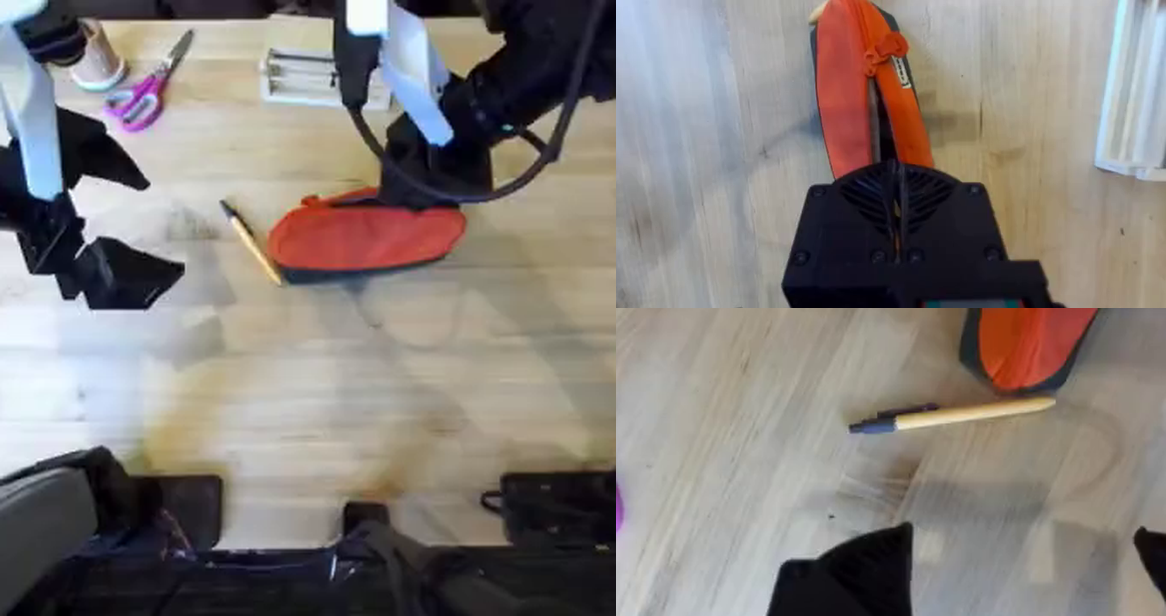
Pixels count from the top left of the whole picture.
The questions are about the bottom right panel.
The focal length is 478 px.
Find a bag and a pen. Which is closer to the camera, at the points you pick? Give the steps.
Bag: pixel (1037, 329), depth ~ 27.2 cm
Pen: pixel (951, 414), depth ~ 33.6 cm
Depths: 27.2 < 33.6
Closer: bag
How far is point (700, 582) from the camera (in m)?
0.344
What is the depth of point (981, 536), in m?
0.340
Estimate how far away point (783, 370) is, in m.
0.349
